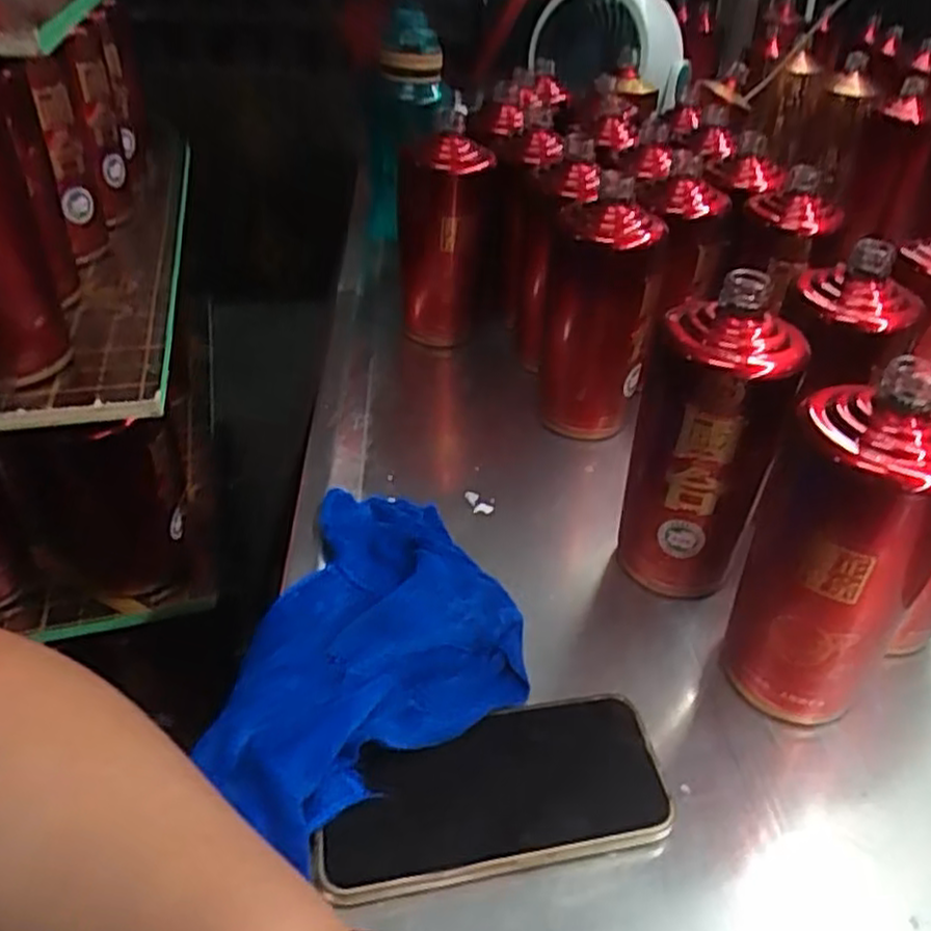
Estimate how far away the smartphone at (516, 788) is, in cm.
35.3
